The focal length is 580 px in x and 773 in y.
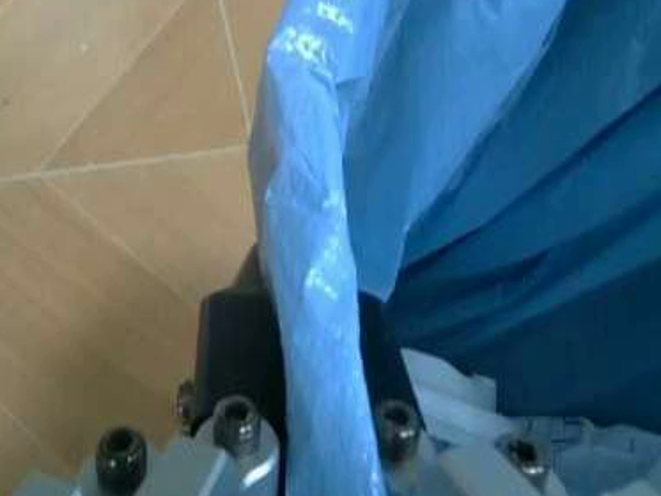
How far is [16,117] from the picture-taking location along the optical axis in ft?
1.651

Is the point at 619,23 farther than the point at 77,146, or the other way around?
the point at 77,146

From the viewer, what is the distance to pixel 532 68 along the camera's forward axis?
189 mm

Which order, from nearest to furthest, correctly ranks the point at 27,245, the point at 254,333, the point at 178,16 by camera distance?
the point at 254,333, the point at 27,245, the point at 178,16

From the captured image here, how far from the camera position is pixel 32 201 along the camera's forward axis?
473 mm

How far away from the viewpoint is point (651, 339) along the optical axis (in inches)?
8.36

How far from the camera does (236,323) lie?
0.110 meters

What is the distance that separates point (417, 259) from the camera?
8.80 inches

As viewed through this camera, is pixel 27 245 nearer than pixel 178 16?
Yes

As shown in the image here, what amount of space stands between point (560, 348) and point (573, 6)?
0.093 meters

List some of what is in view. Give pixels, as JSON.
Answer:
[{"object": "blue liner", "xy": [337, 383]}]

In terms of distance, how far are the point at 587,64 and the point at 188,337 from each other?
1.134ft

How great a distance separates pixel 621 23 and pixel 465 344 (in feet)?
0.325

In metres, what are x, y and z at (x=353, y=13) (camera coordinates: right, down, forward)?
(0.003, -0.030, 0.102)

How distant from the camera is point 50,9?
0.568 m

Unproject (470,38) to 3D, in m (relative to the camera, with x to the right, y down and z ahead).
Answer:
(0.037, -0.043, 0.167)

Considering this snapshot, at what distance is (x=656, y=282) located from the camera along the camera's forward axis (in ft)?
0.682
